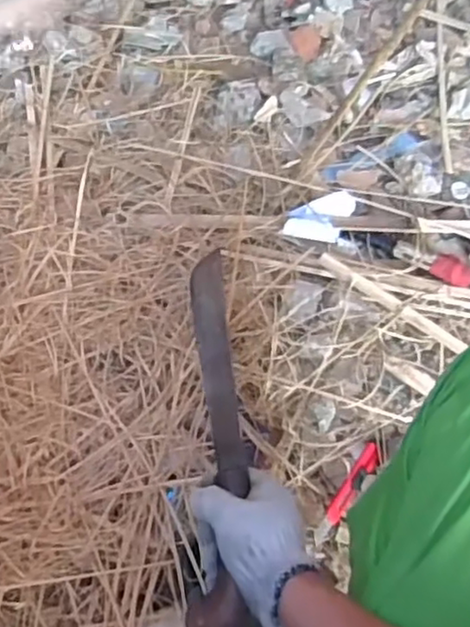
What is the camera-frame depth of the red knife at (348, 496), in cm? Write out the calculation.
Edge pixels: (379, 446), (316, 539)
Physical size parallel to the image plane ≈ 15.1 cm
Size in pixels = √((379 - 316)² + (539 - 446)²) = 112 px
Focal length ≈ 640 px
Distance from the camera = focal length · physical size / size in pixels = 640 · 15.1 / 112 = 86.3 cm
